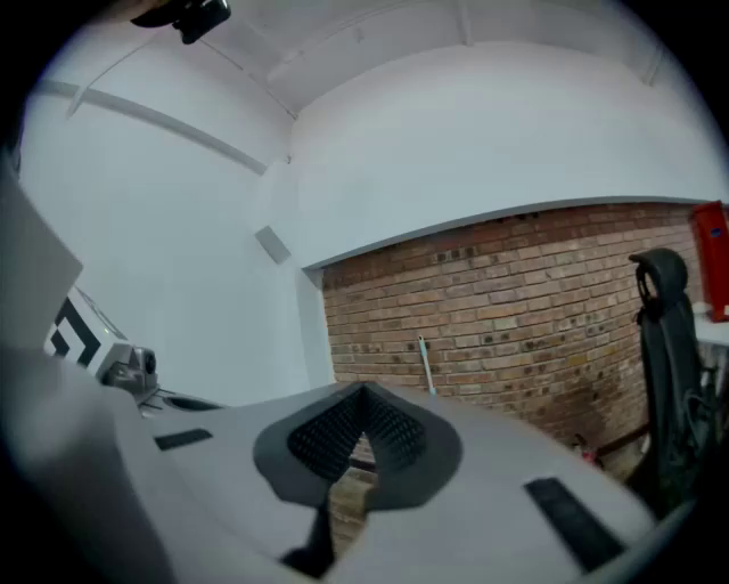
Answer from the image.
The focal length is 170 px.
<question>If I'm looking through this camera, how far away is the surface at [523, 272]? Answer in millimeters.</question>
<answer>607 mm</answer>
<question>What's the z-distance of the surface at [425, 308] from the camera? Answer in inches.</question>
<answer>31.5 in</answer>
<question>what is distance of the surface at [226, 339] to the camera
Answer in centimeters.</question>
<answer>64.2 cm</answer>
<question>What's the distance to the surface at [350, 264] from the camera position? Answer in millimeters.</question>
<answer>997 mm</answer>
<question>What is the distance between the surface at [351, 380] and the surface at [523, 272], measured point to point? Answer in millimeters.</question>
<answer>1056 mm</answer>
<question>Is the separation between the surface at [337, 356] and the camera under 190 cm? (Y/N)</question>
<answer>Y</answer>
